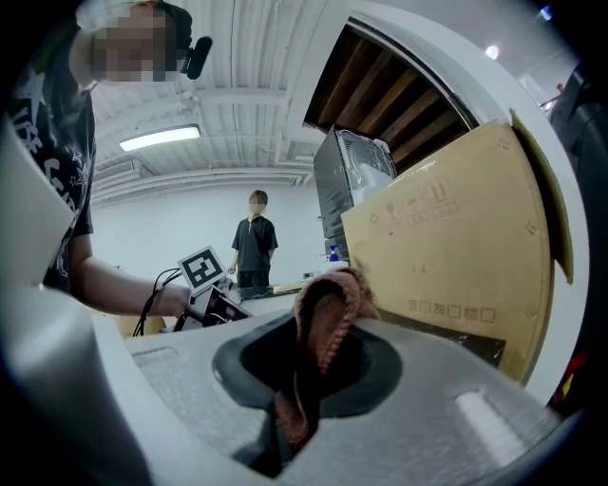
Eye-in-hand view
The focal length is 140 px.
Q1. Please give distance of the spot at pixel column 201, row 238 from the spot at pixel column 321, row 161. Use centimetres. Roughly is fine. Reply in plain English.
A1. Measured in 3D, the distance from the spot at pixel column 201, row 238 to the spot at pixel column 321, row 161 is 234 centimetres.

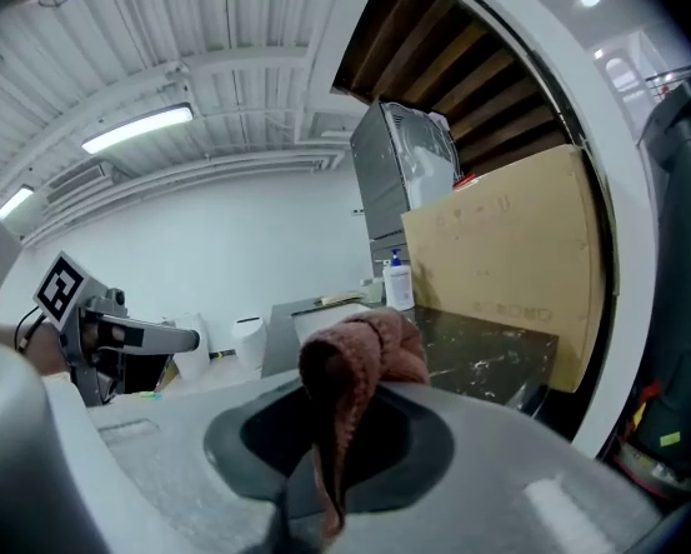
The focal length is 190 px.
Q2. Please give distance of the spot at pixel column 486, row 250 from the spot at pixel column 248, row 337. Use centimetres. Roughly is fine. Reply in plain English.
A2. Measured in 3D, the distance from the spot at pixel column 486, row 250 to the spot at pixel column 248, row 337 is 220 centimetres.

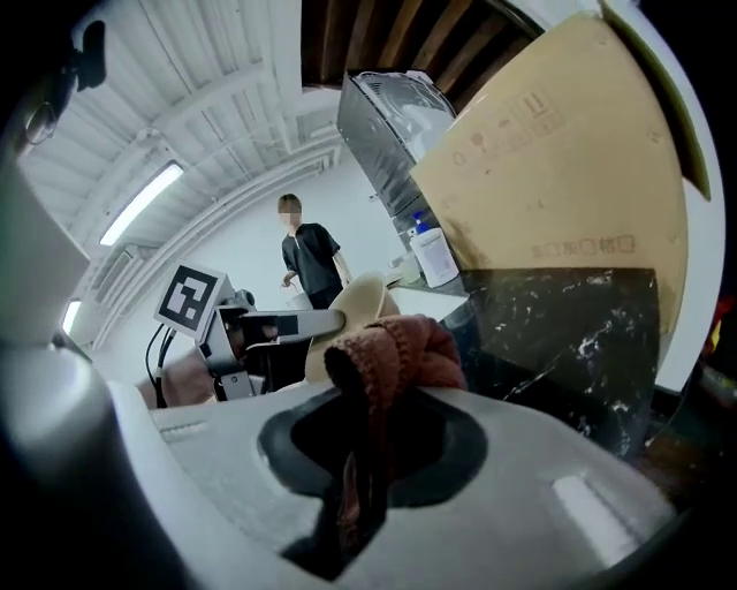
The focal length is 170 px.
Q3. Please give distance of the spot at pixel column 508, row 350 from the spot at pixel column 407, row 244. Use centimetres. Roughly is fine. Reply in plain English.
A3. Measured in 3D, the distance from the spot at pixel column 508, row 350 to the spot at pixel column 407, row 244 is 111 centimetres.

